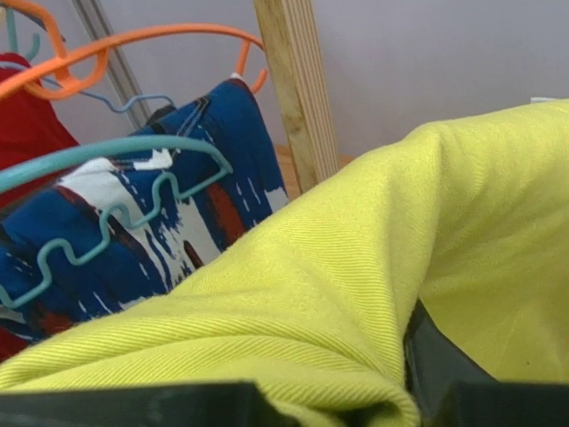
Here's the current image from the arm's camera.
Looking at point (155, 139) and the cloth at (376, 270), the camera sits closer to the cloth at (376, 270).
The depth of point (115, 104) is 1123mm.
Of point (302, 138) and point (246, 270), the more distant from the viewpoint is point (302, 138).
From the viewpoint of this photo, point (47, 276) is 418mm away.
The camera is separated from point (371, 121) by 952mm.
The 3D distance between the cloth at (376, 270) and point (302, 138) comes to 275mm.
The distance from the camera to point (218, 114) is 479mm.
